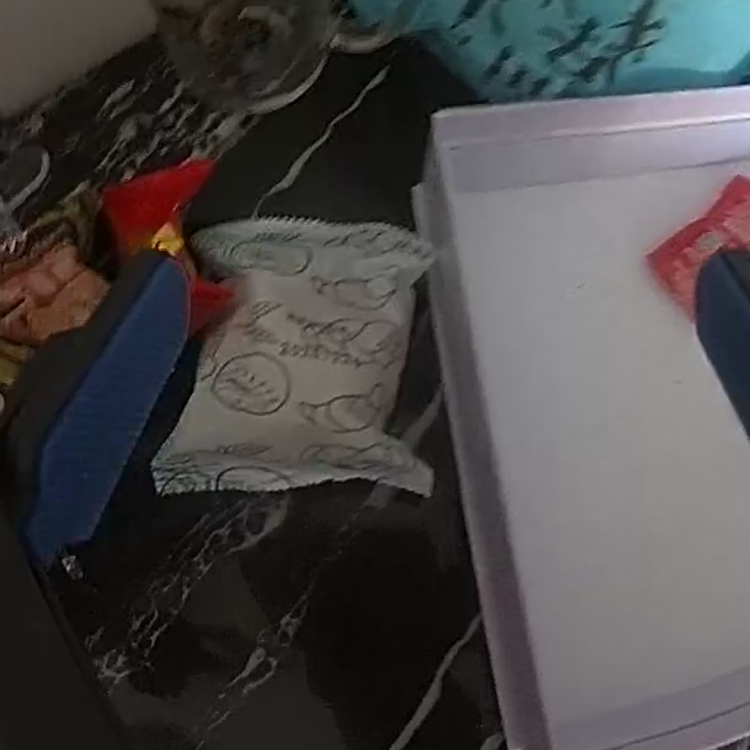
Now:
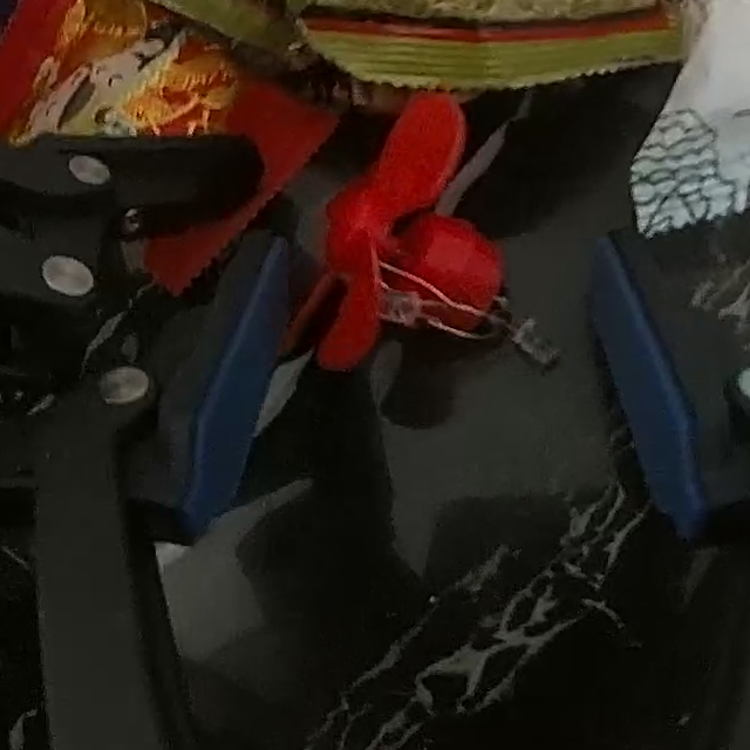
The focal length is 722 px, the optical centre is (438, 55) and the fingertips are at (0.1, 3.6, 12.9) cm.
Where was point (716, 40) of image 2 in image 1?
[192, 409]
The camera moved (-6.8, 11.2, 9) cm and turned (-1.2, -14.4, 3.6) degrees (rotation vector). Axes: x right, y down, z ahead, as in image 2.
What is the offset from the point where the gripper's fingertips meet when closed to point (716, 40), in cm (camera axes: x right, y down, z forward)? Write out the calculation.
Same point in image 1: (192, 409)
Lens distortion: too large to triangulate
Depth ≈ 12.2 cm
Right of the camera ≈ 5.0 cm
Down from the camera ≈ -0.3 cm
From the fingertips = (right, down, depth) − fingertips = (5.0, -0.3, 12.2) − (0.1, 3.6, 12.9) = (4.9, -3.9, -0.7) cm
Is that point where the fingertips would close? no
